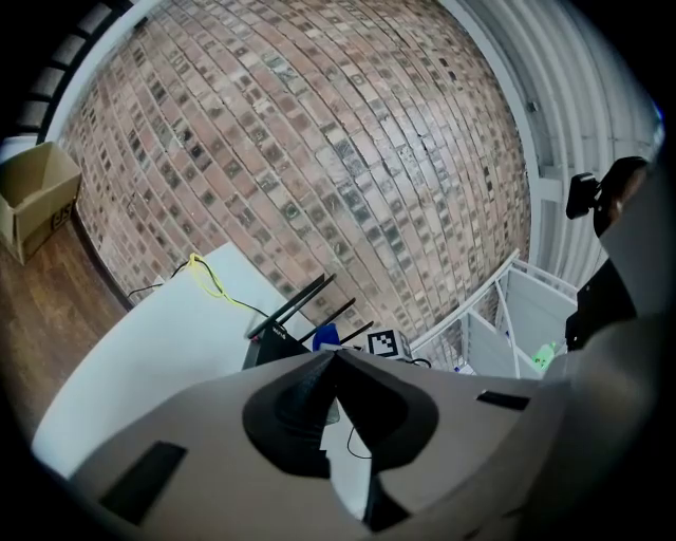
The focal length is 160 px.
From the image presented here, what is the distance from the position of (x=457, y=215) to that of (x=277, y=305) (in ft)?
2.70

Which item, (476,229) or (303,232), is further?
(476,229)

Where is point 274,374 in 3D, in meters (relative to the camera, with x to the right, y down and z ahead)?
(-0.031, 0.052, 0.066)

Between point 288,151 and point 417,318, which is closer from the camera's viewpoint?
point 288,151

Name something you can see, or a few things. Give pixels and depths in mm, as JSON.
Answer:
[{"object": "router", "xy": [277, 340], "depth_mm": 324}]

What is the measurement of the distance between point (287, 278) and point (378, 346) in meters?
0.39

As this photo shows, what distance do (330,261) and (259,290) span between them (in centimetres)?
25.3

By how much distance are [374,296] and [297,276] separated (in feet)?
1.08

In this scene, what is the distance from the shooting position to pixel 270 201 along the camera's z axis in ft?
1.46

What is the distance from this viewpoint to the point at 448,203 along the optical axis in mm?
563

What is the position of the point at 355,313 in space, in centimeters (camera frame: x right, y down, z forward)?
(7.7, 19.2, 67.4)

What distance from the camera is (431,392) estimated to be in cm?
4.9

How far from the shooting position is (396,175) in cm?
48.7

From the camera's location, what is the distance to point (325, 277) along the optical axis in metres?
0.58

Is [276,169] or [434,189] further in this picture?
[434,189]

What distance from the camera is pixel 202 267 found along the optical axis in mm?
291

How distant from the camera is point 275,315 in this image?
0.937ft

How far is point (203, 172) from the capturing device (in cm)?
36.2
